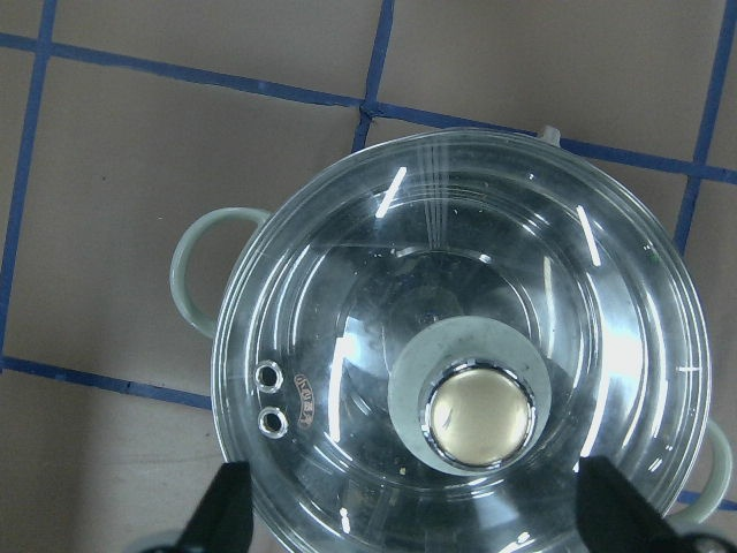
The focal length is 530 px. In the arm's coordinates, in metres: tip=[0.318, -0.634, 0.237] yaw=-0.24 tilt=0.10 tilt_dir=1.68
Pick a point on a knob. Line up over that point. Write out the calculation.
Knob: pixel (479, 411)
Going straight down, the gripper lands at: (406, 419)
Offset right in the picture ~ 0.028 m
Offset up in the picture ~ 0.007 m
Picture right, in the arm's axes = (cos(yaw), sin(yaw)) = (cos(-0.24), sin(-0.24)) = (0.971, -0.238)
Picture up, in the arm's axes = (-sin(yaw), cos(yaw)) = (0.238, 0.971)
Move = offset right * picture right + offset up * picture up = 0.028 * (0.971, -0.238) + 0.007 * (0.238, 0.971) = (0.029, 0.000) m
New position = tip + move = (0.318, -0.634) + (0.029, 0.000) = (0.347, -0.634) m
Length of the move = sqrt(0.029**2 + 0.000**2) = 0.029 m
Lined up before moving (within 0.02 m)? 0.029 >= 0.02, so no
